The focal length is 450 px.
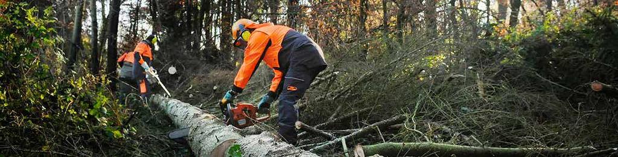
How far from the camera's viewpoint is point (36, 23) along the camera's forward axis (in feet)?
10.9

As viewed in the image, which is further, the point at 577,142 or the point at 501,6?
the point at 501,6

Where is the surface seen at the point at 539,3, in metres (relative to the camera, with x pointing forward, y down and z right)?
(17.31, -2.91, 8.92)

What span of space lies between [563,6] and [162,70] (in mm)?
9116

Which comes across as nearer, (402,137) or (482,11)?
(402,137)

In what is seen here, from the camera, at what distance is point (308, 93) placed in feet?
17.0

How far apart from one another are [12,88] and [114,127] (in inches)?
28.7

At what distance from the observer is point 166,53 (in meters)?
11.0

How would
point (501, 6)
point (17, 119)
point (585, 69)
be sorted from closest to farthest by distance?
1. point (17, 119)
2. point (585, 69)
3. point (501, 6)

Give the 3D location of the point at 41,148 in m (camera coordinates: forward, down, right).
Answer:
(2.96, 0.46, -1.77)

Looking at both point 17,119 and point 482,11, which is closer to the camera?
point 17,119

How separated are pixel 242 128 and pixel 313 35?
5.25m

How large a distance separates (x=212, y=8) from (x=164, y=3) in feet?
4.55

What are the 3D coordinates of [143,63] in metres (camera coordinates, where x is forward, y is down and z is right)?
(7.13, -0.24, -2.64)

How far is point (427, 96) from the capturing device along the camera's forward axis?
4266mm

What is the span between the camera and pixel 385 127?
417 cm

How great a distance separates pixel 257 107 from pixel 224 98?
305 mm

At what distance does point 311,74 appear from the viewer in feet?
13.1

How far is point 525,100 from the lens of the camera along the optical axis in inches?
170

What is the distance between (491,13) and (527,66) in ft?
3.15

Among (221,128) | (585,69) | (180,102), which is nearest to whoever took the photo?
(221,128)

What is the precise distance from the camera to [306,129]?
3867 millimetres

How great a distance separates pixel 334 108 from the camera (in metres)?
4.81
